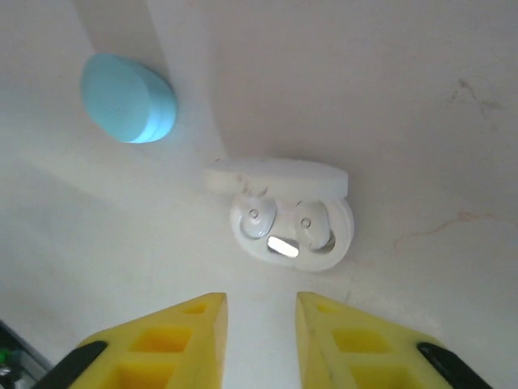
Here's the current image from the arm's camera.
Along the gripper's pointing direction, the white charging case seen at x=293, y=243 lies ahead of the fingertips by 5.2 cm.
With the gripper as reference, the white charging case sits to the right.
